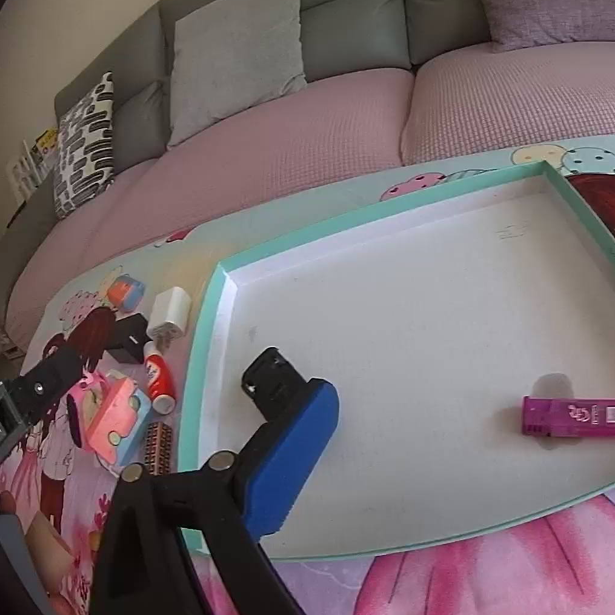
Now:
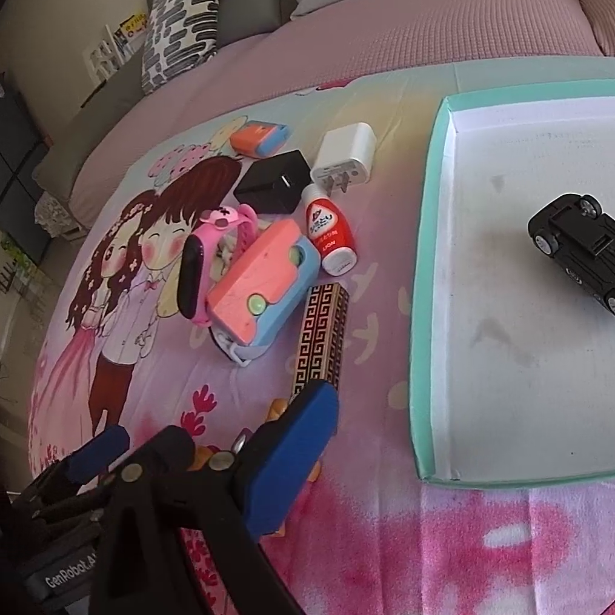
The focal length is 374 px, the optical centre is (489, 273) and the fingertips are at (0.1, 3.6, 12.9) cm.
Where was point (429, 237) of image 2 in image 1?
[195, 391]
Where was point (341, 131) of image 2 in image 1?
[164, 295]
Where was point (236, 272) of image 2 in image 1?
[99, 416]
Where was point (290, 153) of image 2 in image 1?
[134, 317]
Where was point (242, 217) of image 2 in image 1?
[96, 379]
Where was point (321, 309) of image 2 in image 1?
[153, 440]
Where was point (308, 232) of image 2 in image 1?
[144, 382]
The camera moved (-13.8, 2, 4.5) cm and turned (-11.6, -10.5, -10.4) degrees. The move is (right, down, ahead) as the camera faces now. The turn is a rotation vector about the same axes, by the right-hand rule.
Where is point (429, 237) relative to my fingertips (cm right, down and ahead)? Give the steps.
Match in image 1: (195, 391)
Lens distortion: too large to triangulate
Depth: about 18.1 cm
Right of the camera = (x - centre x) * depth / focal length = (429 - 489) * 18.1 / 374 = -2.9 cm
Down from the camera = (y - centre y) * depth / focal length = (237 - 273) * 18.1 / 374 = -1.7 cm
From the fingertips = (right, down, depth) - fingertips = (-2.9, -1.7, 18.1) - (0.1, 3.6, 12.9) = (-3.0, -5.3, 5.2) cm
If I closed now, would that point be between the fingertips? no
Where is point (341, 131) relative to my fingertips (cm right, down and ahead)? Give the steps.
Match in image 1: (164, 295)
Lens distortion: too large to triangulate
Depth: about 24.8 cm
Right of the camera: about -11.0 cm
Down from the camera: about -10.6 cm
From the fingertips = (right, down, depth) - fingertips = (-11.0, -10.6, 24.8) - (0.1, 3.6, 12.9) = (-11.1, -14.2, 11.9) cm
If I closed now, would that point be between the fingertips? no
